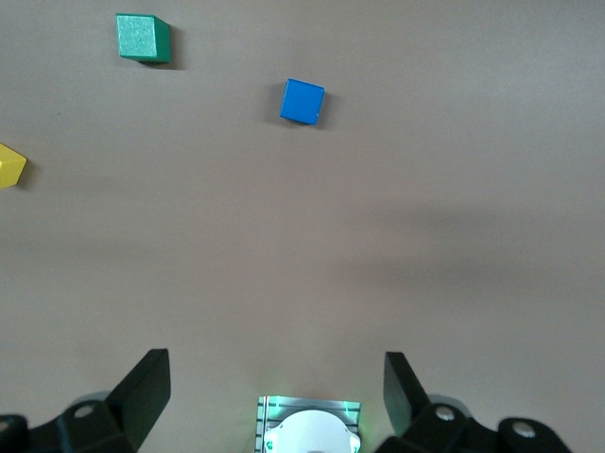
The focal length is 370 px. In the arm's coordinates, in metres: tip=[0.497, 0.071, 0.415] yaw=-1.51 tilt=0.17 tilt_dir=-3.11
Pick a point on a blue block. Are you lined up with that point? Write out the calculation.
Blue block: pixel (301, 104)
Spot straight below the gripper: (296, 190)
Gap right in the image ≈ 0.010 m
Gap up in the image ≈ 0.126 m
Image right, in the arm's axes = (cos(yaw), sin(yaw)) = (cos(-1.51), sin(-1.51)) = (0.061, -0.998)
Image up, in the arm's axes = (-sin(yaw), cos(yaw)) = (0.998, 0.061)
Move = gap right × image right + gap up × image up = 0.010 × (0.061, -0.998) + 0.126 × (0.998, 0.061) = (0.126, -0.002) m
Target = tip + move = (0.497, 0.071) + (0.126, -0.002) = (0.623, 0.069) m
Distance to move = √(0.126² + (-0.002)²) = 0.126 m
Lined up (within 0.02 m)? 0.126 ≥ 0.02, so no
